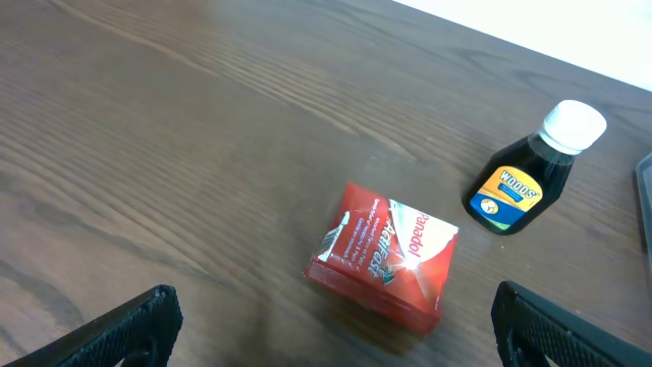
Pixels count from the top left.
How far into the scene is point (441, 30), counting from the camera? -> 504 mm
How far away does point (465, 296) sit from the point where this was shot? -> 234 mm
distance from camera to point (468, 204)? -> 278 mm
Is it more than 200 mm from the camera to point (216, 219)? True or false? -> true
